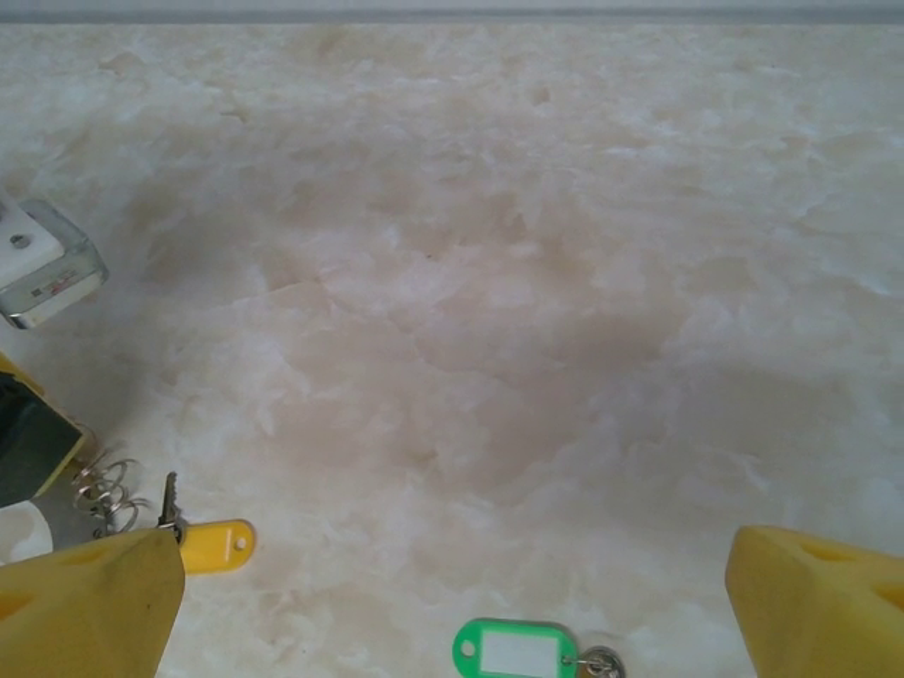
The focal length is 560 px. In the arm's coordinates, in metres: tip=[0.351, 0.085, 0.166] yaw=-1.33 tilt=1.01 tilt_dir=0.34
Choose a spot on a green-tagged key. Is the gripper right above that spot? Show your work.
Green-tagged key: pixel (495, 649)
Where the gripper would land: (513, 629)
Gap right in the image ≈ -0.008 m
Gap up in the image ≈ -0.007 m
Image right, in the arm's axes = (cos(yaw), sin(yaw)) = (cos(-1.33), sin(-1.33)) = (0.238, -0.971)
Image up, in the arm's axes = (-sin(yaw), cos(yaw)) = (0.971, 0.238)
Move = gap right × image right + gap up × image up = -0.008 × (0.238, -0.971) + (-0.007) × (0.971, 0.238) = (-0.009, 0.006) m
Target = tip + move = (0.351, 0.085) + (-0.009, 0.006) = (0.342, 0.091) m
Distance to move = √((-0.009)² + 0.006²) = 0.011 m
Lined up (within 0.02 m)? 0.011 < 0.02, so yes
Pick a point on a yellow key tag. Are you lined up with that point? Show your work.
Yellow key tag: pixel (215, 547)
Where the gripper would land: (513, 629)
Gap right in the image ≈ -0.136 m
Gap up in the image ≈ 0.036 m
Image right, in the arm's axes = (cos(yaw), sin(yaw)) = (cos(-1.33), sin(-1.33)) = (0.238, -0.971)
Image up, in the arm's axes = (-sin(yaw), cos(yaw)) = (0.971, 0.238)
Move = gap right × image right + gap up × image up = -0.136 × (0.238, -0.971) + 0.036 × (0.971, 0.238) = (0.003, 0.141) m
Target = tip + move = (0.351, 0.085) + (0.003, 0.141) = (0.354, 0.226) m
Distance to move = √(0.003² + 0.141²) = 0.141 m
Lined up (within 0.02 m)? 0.141 ≥ 0.02, so no
